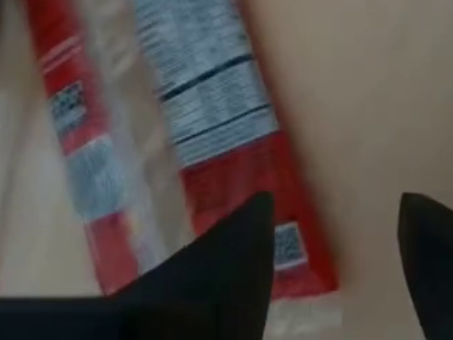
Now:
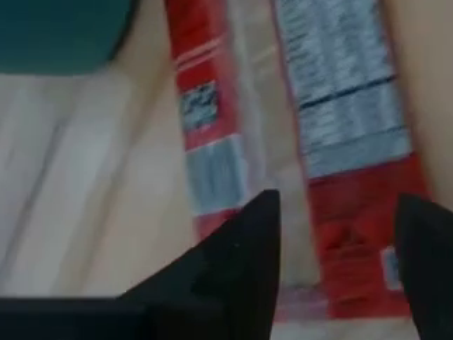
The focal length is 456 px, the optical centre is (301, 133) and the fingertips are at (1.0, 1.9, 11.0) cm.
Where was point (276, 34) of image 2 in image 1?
[131, 23]
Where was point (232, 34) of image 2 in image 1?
[88, 28]
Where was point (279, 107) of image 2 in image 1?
[144, 99]
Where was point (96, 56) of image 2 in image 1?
out of view
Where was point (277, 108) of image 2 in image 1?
[142, 101]
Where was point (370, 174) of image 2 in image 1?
[241, 157]
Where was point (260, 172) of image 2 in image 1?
[134, 168]
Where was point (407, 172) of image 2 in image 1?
[277, 150]
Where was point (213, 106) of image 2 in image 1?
[82, 106]
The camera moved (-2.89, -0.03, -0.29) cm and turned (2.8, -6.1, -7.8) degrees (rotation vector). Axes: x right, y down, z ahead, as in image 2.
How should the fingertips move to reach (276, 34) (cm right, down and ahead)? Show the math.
In image 1: (131, 23)
Lens distortion: small
With the camera's turn undone = (131, 23) rotated by (-2.8, 6.1, 7.8) degrees = (200, 31)
Shift in x = 200 - 276 = -76 px
Pixels from centre = 200 - 301 = -101 px
Depth = (focal length × move right - pixels from centre × move ahead) / shift = (456 × (-2.89) - (-101) × (-0.29)) / (-76) = (-1317.84 - 29.29) / (-76) = -1347.13 / (-76) = 17.7 cm
Right of the camera = (x - centre x) × depth / focal length = (276 - 301) × 17.7 / 456 = -1.0 cm
Down from the camera = (y - centre y) × depth / focal length = (34 - 133) × 17.7 / 456 = -3.8 cm
Offset = (right, down, depth) - fingertips = (-1.0, -3.8, 17.7) - (1.0, 1.9, 11.0) = (-2.0, -5.7, 6.7) cm
Would closing now pinch that exact spot? no
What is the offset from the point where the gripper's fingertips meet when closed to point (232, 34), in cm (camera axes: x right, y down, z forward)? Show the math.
In image 1: (88, 28)
Lens distortion: small
With the camera's turn undone = (88, 28) rotated by (-2.8, 6.1, 7.8) degrees = (160, 32)
Shift in x = 160 - 232 = -72 px
Pixels from centre = 160 - 301 = -141 px
Depth = (focal length × move right - pixels from centre × move ahead) / shift = (456 × (-2.89) - (-141) × (-0.29)) / (-72) = (-1317.84 - 40.89) / (-72) = -1358.73 / (-72) = 18.9 cm
Right of the camera = (x - centre x) × depth / focal length = (232 - 301) × 18.9 / 456 = -2.9 cm
Down from the camera = (y - centre y) × depth / focal length = (34 - 133) × 18.9 / 456 = -4.1 cm
Offset = (right, down, depth) - fingertips = (-2.9, -4.1, 18.9) - (1.0, 1.9, 11.0) = (-3.9, -6.0, 7.9) cm
Would closing now pinch that exact spot? no
